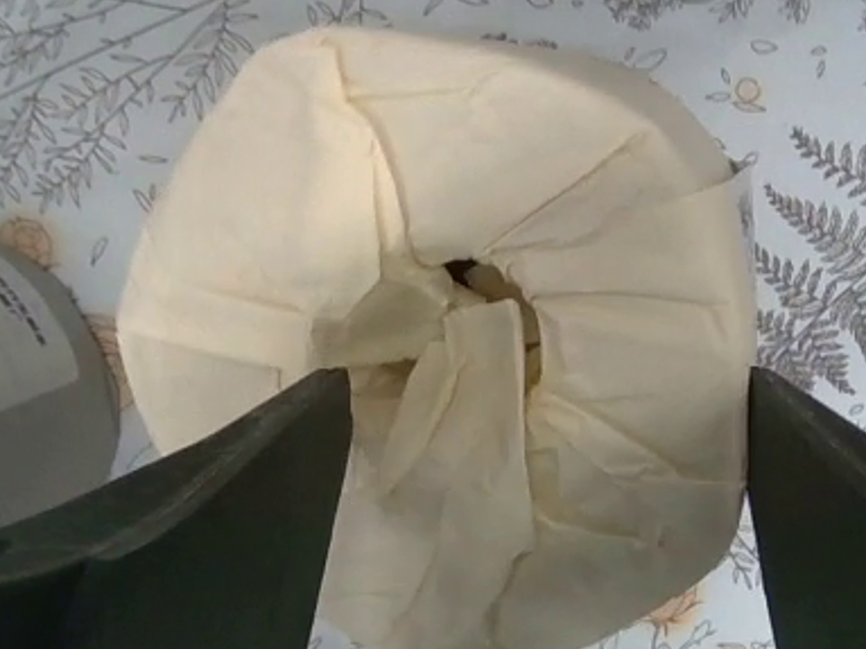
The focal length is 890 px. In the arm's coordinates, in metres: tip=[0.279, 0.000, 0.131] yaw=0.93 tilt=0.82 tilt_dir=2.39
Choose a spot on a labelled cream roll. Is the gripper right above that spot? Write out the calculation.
Labelled cream roll: pixel (491, 231)
Going straight down, the gripper lands at: (542, 390)
Error right in the picture ≈ -0.008 m
Error up in the picture ≈ 0.026 m
Picture right, in the arm's axes = (cos(yaw), sin(yaw)) = (cos(0.93), sin(0.93)) = (0.598, 0.802)
Picture up, in the arm's axes = (-sin(yaw), cos(yaw)) = (-0.802, 0.598)
Move = error right × picture right + error up × picture up = -0.008 × (0.598, 0.802) + 0.026 × (-0.802, 0.598) = (-0.026, 0.009) m
Target = tip + move = (0.279, 0.000) + (-0.026, 0.009) = (0.253, 0.009) m
Length of the move = √((-0.026)² + 0.009²) = 0.028 m
Lined up (within 0.02 m)? 0.028 ≥ 0.02, so no
